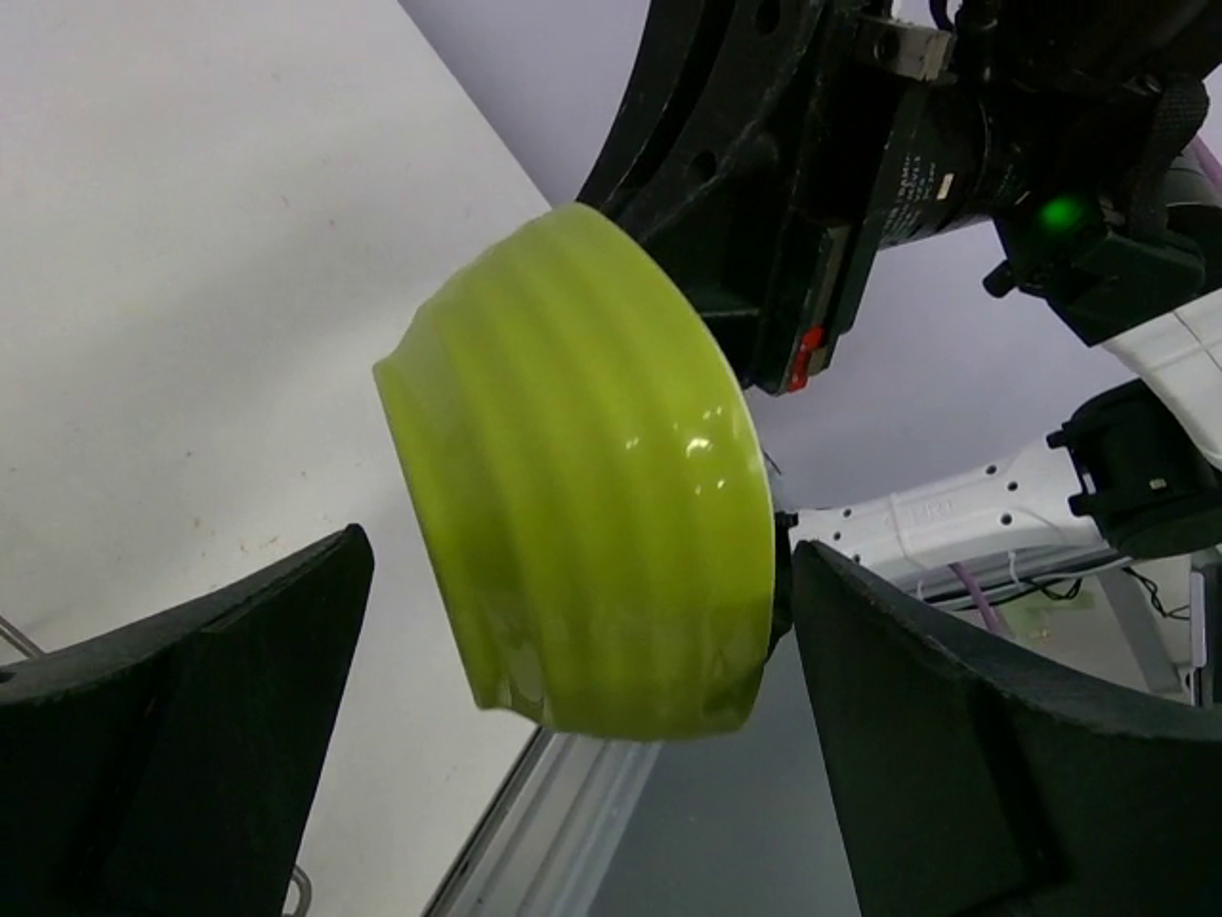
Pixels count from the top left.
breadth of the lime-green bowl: 0.057m
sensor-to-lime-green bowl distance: 0.113m
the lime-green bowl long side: 0.099m
